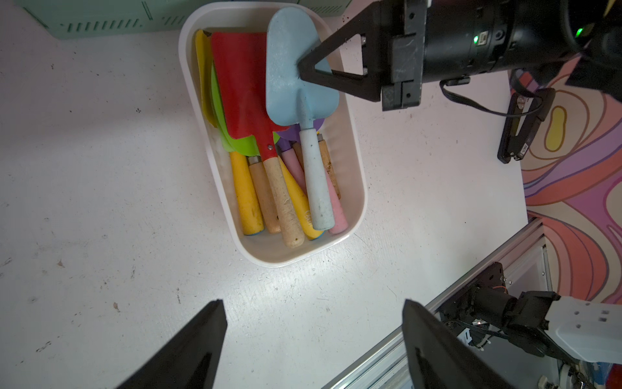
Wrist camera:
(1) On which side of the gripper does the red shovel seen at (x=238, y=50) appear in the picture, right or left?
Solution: left
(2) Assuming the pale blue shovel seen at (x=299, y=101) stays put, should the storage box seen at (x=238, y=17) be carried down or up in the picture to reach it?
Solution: down
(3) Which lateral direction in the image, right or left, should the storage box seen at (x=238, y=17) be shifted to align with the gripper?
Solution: right
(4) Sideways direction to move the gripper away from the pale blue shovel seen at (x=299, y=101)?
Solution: right
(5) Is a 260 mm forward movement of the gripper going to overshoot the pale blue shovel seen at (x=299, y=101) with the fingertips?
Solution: yes
